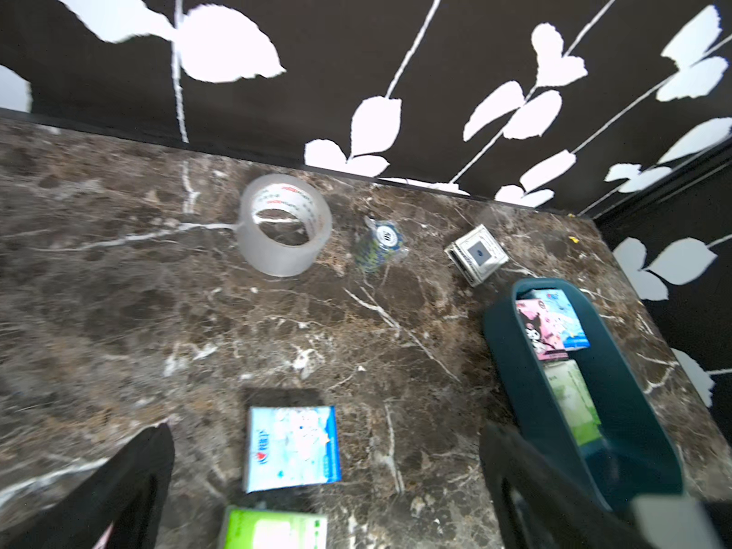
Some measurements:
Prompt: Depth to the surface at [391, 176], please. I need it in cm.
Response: 52.7 centimetres

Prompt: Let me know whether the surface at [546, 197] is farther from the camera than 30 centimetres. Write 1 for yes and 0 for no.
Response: 1

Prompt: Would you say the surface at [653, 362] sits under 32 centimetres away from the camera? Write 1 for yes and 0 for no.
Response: 0

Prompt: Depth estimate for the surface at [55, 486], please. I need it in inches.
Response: 7.3 inches

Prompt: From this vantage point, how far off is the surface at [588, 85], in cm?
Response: 45.5 centimetres

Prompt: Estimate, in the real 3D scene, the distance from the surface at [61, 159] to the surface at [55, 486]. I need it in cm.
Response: 27.3 centimetres

